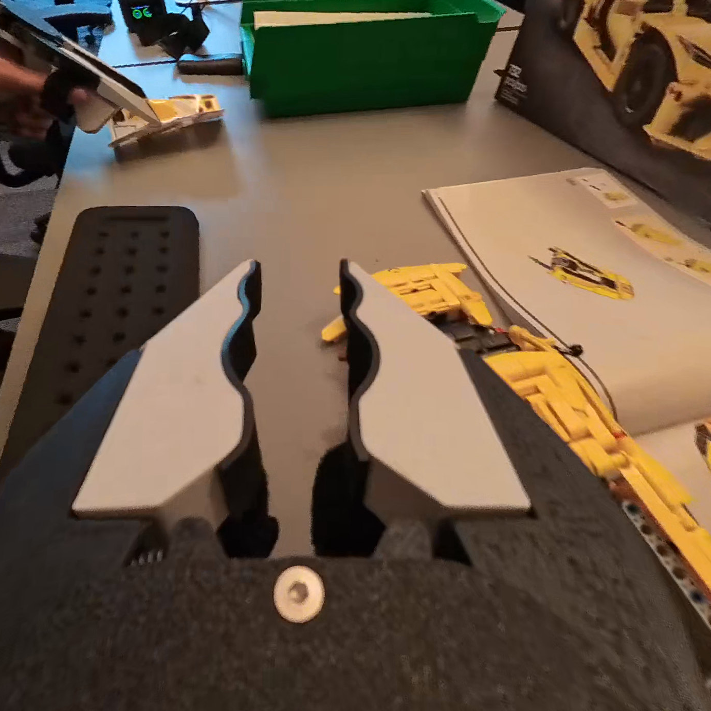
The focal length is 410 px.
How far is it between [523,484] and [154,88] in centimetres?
66.5

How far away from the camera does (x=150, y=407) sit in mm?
77

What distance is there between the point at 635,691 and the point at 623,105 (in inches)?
20.21

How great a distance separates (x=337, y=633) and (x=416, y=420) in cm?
3.8

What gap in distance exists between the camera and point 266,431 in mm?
253

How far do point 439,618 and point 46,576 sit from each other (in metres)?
0.05

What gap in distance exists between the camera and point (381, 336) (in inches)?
3.90

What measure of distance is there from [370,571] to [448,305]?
0.736ft

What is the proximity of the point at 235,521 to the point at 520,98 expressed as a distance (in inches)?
21.81

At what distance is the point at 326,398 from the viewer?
0.884ft

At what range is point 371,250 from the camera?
352mm

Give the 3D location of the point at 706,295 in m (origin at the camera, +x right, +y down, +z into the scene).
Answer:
(0.243, -0.045, 0.322)

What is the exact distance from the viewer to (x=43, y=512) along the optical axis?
60mm

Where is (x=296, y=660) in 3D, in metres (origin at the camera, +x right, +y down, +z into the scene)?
(-0.007, 0.032, 0.048)

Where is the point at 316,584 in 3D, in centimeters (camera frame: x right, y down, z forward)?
(-0.5, 2.8, 5.5)

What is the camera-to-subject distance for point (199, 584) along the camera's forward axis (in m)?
0.05

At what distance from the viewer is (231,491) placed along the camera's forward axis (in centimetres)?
7.3

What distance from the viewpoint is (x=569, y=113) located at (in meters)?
0.46
